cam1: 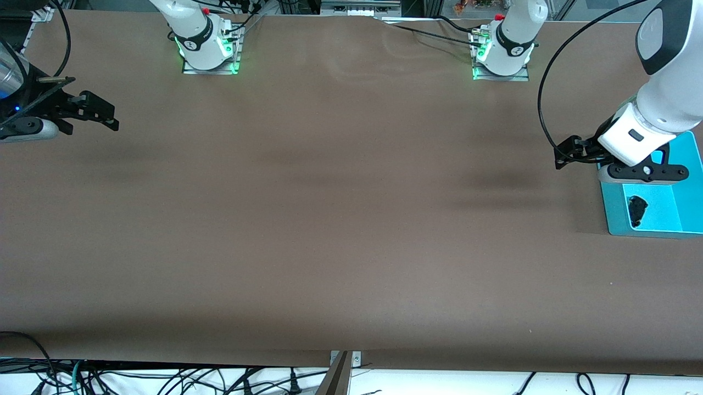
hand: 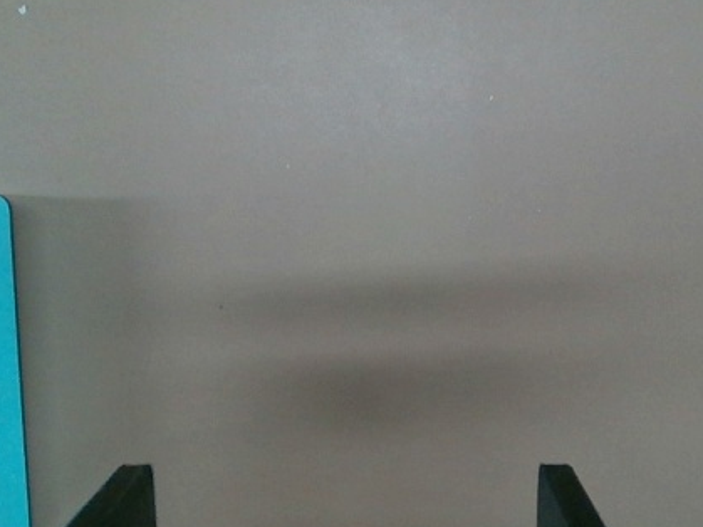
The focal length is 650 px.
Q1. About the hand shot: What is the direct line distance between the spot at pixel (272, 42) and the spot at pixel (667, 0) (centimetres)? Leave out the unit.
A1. 29.9

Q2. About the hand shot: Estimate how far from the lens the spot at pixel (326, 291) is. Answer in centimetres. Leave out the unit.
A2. 52.3

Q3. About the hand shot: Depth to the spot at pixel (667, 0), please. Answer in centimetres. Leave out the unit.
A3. 46.2

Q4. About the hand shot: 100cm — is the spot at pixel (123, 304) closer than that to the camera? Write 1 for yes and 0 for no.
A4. 1

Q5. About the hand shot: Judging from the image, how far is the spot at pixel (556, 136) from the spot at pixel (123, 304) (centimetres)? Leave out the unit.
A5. 36.8

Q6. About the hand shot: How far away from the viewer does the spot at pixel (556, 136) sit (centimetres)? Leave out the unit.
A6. 48.7

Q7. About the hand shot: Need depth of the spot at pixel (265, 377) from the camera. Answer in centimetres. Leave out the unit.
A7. 53.9

